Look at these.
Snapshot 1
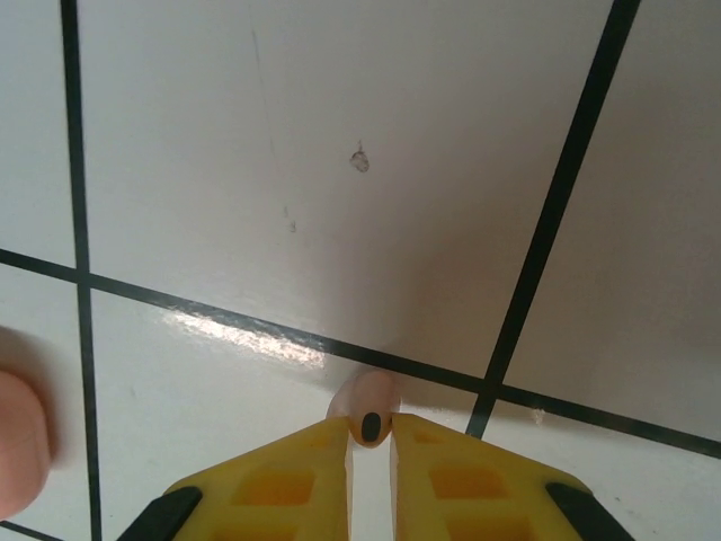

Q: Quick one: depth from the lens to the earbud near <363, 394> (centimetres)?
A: 9.3
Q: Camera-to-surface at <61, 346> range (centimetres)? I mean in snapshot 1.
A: 11.7
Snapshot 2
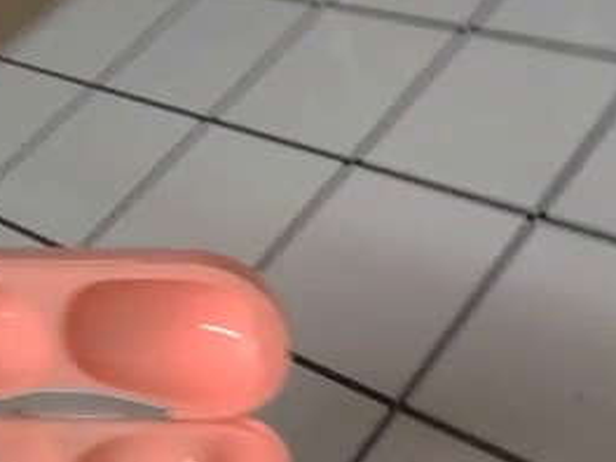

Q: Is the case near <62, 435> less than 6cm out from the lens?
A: Nope.
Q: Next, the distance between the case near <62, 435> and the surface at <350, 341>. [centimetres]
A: 24.4
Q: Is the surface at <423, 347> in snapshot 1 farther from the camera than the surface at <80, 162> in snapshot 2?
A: Nope.
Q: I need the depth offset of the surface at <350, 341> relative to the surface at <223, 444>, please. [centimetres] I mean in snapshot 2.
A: 24.1
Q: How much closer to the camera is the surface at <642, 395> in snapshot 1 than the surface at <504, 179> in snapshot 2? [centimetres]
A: 30.3
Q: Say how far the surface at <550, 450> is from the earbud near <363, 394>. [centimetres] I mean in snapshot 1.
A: 4.5
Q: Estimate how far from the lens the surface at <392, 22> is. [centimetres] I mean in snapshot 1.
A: 7.7
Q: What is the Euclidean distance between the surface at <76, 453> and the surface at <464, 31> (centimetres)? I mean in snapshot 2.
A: 39.6
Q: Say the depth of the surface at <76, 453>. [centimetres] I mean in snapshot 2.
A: 12.2
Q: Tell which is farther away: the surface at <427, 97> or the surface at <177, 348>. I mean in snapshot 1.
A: surface at <177, 348>
